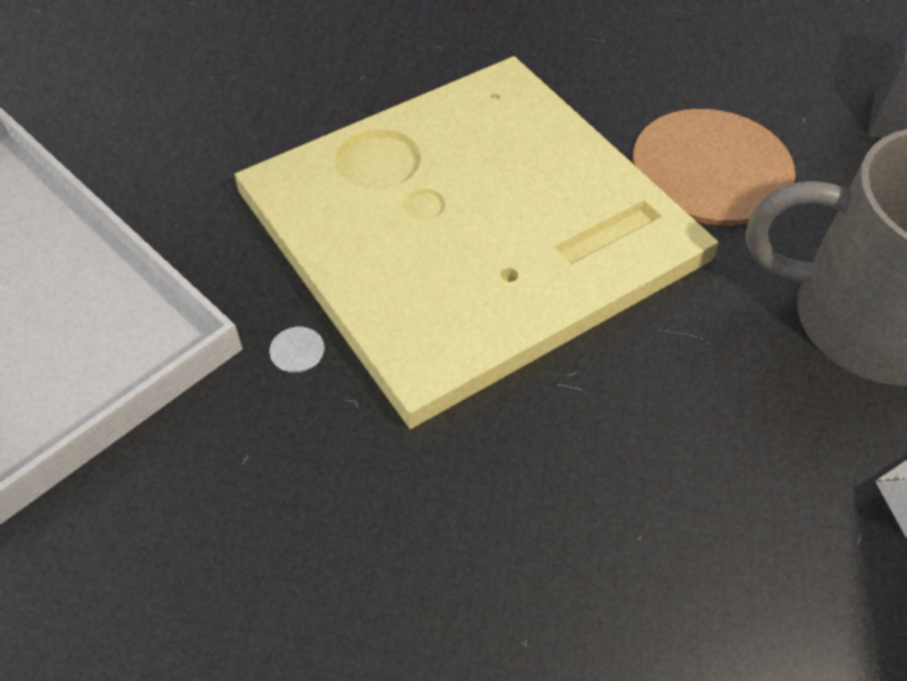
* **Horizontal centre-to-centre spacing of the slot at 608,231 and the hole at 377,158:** 132 mm
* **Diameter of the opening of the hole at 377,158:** 47 mm
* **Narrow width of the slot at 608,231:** 14 mm
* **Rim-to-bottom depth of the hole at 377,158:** 6 mm
